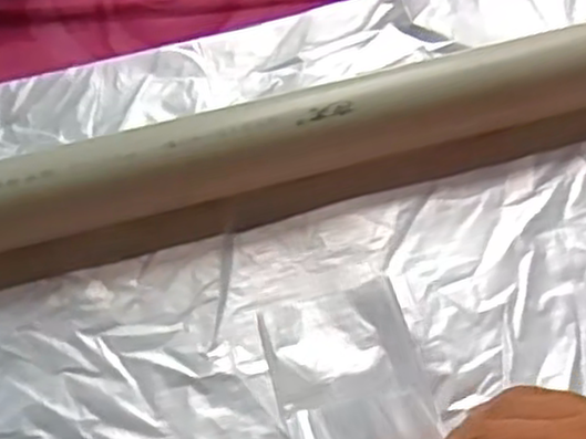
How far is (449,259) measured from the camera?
0.362m

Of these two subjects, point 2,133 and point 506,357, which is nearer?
point 506,357

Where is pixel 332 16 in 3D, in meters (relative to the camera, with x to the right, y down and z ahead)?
(0.021, -0.105, 0.430)

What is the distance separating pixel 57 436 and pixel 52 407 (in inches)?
0.50

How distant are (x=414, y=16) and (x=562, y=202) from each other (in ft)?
0.404

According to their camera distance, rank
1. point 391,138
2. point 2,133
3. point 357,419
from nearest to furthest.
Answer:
point 357,419
point 391,138
point 2,133

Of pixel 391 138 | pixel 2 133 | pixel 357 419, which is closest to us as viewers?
pixel 357 419

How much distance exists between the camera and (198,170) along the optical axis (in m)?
0.354

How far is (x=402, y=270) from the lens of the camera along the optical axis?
1.180 feet

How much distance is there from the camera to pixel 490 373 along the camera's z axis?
33.7 centimetres

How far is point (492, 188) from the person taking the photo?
37.9 centimetres

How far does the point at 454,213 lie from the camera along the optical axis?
373mm

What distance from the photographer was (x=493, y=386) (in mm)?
334

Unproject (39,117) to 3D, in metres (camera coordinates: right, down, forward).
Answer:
(-0.125, -0.050, 0.411)

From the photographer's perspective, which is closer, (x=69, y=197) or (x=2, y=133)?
(x=69, y=197)

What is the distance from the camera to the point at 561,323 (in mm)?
346

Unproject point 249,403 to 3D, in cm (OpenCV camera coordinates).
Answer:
(-1.8, 7.7, 33.8)

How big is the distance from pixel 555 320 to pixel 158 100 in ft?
0.712

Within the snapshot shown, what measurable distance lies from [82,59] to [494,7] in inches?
8.35

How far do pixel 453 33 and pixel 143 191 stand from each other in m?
0.177

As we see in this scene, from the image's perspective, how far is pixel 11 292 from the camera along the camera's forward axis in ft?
1.206

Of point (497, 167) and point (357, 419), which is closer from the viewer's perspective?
point (357, 419)

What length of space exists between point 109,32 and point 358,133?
15.7cm
